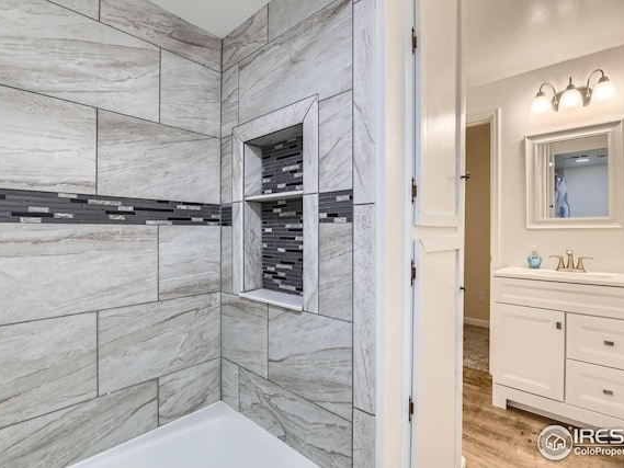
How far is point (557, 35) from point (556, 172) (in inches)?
39.0

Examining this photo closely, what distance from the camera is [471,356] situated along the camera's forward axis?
3.20 m

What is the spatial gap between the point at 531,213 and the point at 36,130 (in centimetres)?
320

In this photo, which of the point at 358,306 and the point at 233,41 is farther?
the point at 233,41

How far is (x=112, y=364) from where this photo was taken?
4.75ft

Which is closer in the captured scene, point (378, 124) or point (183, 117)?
point (378, 124)

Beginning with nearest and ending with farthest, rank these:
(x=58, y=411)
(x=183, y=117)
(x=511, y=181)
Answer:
1. (x=58, y=411)
2. (x=183, y=117)
3. (x=511, y=181)

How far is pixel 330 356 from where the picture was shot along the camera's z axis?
4.12 feet

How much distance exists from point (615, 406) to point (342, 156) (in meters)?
2.33

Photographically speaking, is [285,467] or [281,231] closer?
[285,467]

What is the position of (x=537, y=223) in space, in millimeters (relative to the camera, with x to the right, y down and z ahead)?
(1878, -90, 2524)

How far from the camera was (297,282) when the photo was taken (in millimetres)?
1652

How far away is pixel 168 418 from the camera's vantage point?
1.64m

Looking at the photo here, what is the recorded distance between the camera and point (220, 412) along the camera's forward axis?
1.75 m

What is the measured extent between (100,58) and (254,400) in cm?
178

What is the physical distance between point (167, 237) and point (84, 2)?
3.50ft

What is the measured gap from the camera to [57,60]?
4.30ft

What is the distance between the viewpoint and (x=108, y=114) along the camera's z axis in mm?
1430

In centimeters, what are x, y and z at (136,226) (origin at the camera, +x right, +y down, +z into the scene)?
(-84, -4, 152)

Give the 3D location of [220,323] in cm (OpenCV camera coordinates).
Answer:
(-53, 53, 184)

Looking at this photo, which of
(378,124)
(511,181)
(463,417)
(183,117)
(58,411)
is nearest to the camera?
(378,124)

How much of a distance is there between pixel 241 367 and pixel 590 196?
2789 millimetres

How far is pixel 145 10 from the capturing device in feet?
5.06
